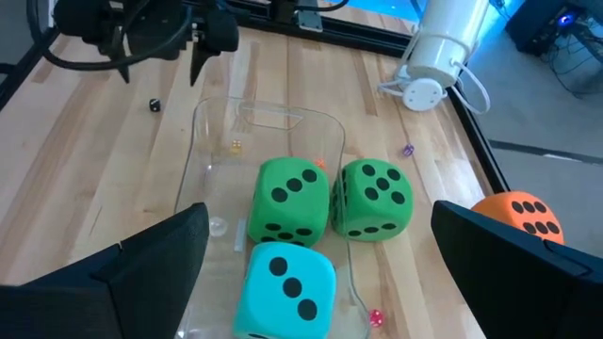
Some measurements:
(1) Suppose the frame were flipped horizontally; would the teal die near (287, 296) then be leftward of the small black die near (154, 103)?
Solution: yes
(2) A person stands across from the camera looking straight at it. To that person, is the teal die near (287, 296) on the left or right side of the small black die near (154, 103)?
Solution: left
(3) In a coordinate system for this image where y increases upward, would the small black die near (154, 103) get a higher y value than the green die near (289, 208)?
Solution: yes
